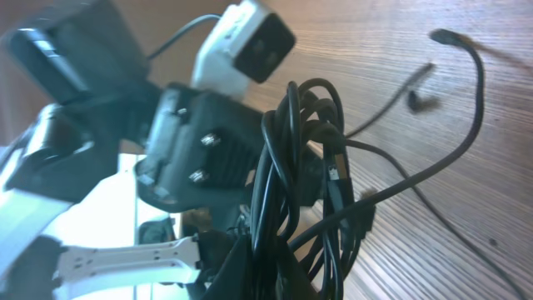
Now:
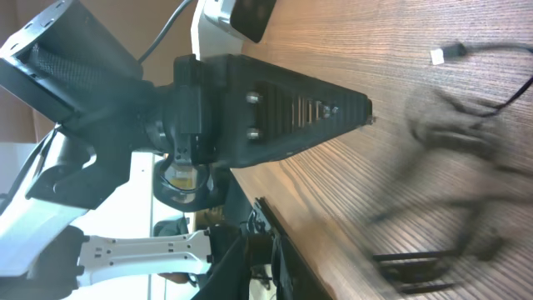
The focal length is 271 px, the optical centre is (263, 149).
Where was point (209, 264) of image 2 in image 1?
[198, 271]
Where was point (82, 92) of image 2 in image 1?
moved
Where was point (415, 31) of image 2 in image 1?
[410, 34]
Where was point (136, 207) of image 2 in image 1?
[119, 208]
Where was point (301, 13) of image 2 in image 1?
[290, 12]
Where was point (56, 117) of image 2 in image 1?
moved
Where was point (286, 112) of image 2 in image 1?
moved
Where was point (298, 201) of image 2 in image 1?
hidden
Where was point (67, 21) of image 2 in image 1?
moved
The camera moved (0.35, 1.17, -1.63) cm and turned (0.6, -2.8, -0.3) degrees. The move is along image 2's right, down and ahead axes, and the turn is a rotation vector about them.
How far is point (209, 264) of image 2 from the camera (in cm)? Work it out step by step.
In image 1: (198, 271)
Lens distortion: small
Without the rotation = (198, 271) rotated by (-0.6, 2.8, 0.3) degrees = (211, 273)
Shift in y = 273 - 264 = 9 px, too small to triangulate
Depth by eye ≈ 45.0 cm
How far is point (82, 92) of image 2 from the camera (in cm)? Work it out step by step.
In image 1: it moved, so can't triangulate
Depth by eye ≈ 17.5 cm
